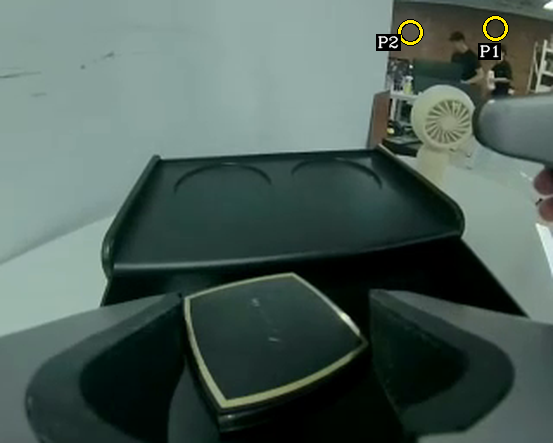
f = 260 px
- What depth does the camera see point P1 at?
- 280.9 centimetres
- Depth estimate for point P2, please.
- 345.3 centimetres
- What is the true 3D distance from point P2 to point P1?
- 150.5 centimetres
